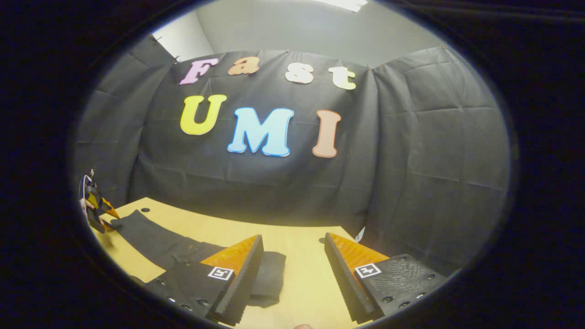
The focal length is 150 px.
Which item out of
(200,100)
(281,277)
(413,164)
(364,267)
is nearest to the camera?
(364,267)

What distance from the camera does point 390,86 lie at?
0.691 meters

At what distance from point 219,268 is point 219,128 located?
2.664 ft

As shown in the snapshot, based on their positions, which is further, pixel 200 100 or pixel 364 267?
pixel 200 100

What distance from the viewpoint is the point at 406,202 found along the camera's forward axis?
1.730 feet

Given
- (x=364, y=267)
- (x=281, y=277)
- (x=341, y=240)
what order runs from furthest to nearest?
(x=281, y=277), (x=341, y=240), (x=364, y=267)

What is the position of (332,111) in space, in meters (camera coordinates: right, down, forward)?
(0.241, -0.392, 0.808)

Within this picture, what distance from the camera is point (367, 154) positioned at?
31.95 inches

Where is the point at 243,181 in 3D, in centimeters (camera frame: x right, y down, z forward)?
(-26.0, 7.8, 73.0)

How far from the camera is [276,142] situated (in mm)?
752

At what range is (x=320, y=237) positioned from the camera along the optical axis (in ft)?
1.795

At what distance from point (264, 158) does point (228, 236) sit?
0.464 m

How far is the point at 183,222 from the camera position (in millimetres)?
458

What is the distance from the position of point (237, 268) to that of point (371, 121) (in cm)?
101.5

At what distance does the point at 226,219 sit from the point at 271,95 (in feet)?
2.777

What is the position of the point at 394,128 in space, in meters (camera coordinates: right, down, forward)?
(0.599, -0.268, 0.691)

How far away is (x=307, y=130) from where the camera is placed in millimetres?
781

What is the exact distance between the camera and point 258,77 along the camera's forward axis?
0.746 meters

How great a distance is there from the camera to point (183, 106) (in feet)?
2.218

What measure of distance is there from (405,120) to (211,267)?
0.945 meters

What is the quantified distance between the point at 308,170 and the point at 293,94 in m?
0.520

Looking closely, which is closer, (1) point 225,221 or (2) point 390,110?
(1) point 225,221

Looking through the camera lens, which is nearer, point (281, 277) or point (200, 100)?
point (281, 277)
